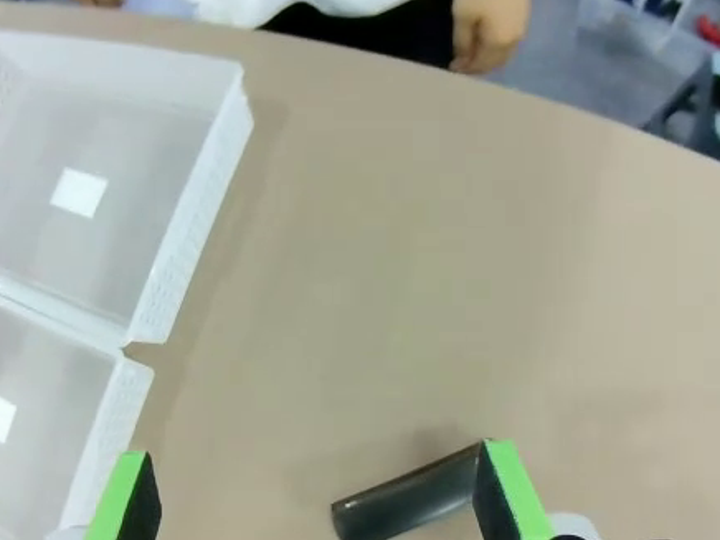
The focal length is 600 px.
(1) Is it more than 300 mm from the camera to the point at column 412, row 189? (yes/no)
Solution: Yes.
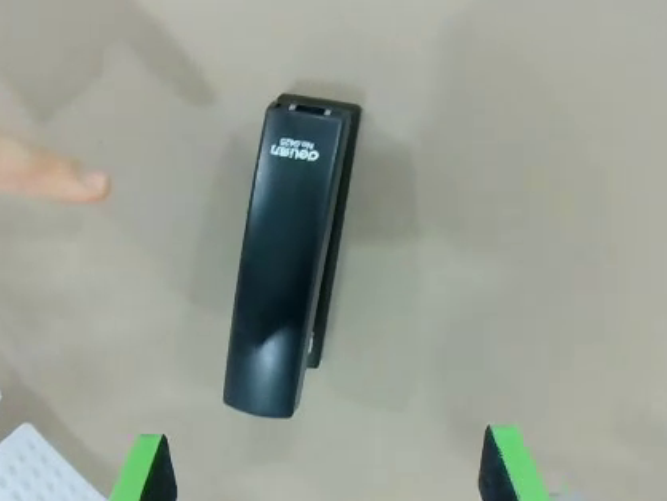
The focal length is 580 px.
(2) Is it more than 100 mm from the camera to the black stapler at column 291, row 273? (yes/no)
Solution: Yes.
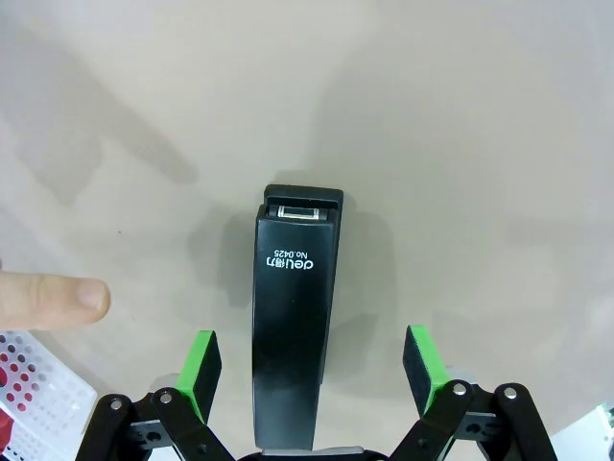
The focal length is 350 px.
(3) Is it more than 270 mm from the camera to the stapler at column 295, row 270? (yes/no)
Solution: No.
